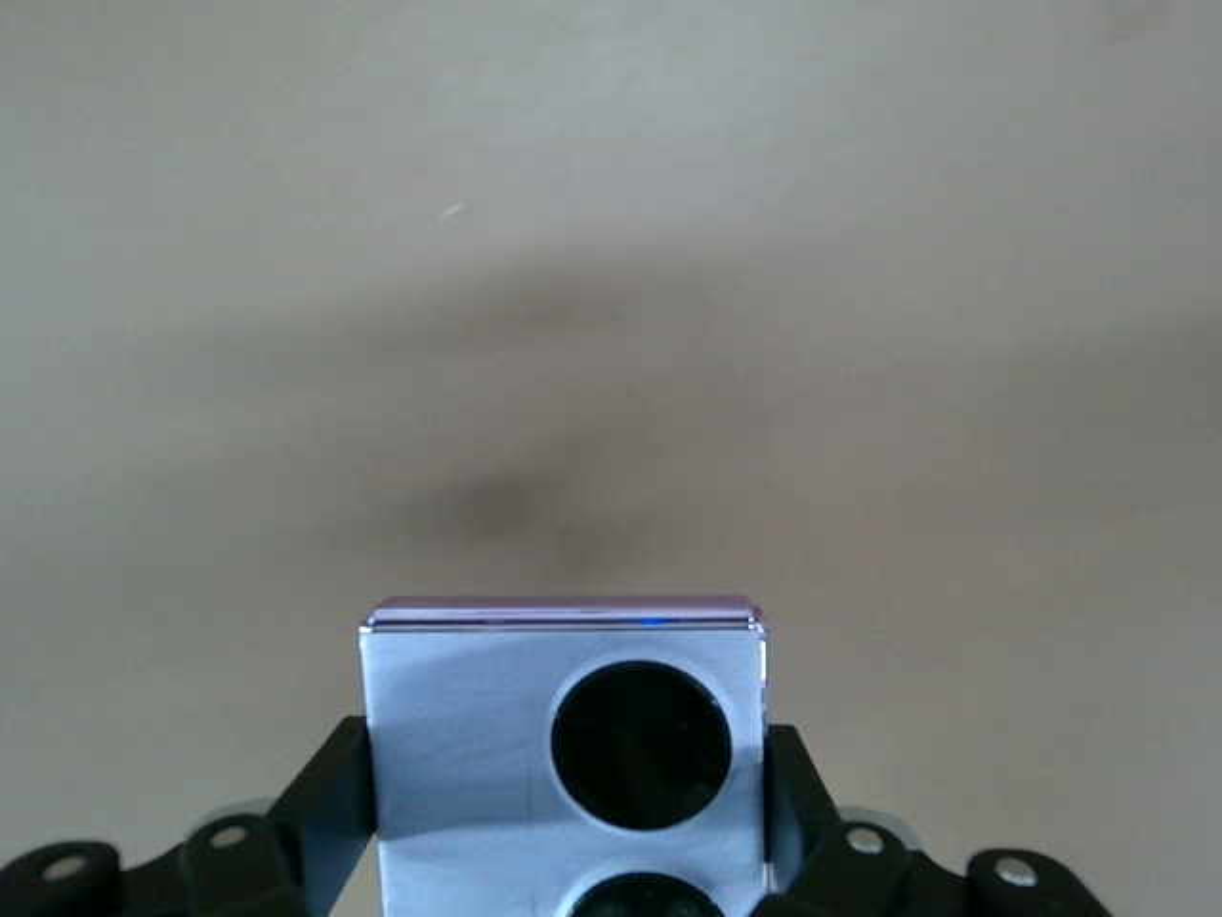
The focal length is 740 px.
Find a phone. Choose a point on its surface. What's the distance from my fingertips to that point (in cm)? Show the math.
Where the fingertips would meet: at (570, 746), depth ~ 16.4 cm
Phone: at (566, 744), depth ~ 13.2 cm
Forward = object depth - fingertip depth = 13.2 - 16.4 = -3.2 cm
Right of the fingertips ~ 0.1 cm
Down from the fingertips ~ -1.3 cm
Distance = sqrt(forward**2 + right**2 + down**2) = sqrt((-3.2)**2 + 0.1**2 + (-1.3)**2) = 3.5 cm
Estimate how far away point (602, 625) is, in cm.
13.3
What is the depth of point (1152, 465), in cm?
35.7
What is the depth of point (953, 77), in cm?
29.0
